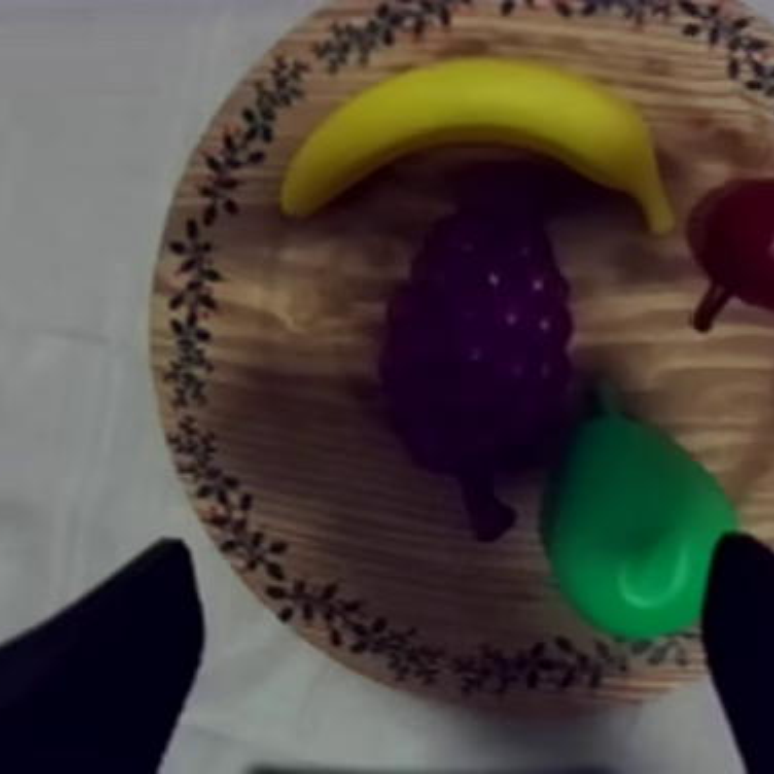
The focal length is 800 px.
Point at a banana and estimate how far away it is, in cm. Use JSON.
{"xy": [470, 116], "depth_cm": 25.9}
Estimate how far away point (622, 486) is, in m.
0.246
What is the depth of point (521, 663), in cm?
29.4
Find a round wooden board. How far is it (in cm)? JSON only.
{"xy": [192, 289], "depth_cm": 30.4}
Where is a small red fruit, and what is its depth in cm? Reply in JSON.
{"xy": [764, 235], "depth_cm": 25.0}
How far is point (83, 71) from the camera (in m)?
0.316
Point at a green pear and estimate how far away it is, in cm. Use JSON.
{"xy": [635, 525], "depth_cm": 23.9}
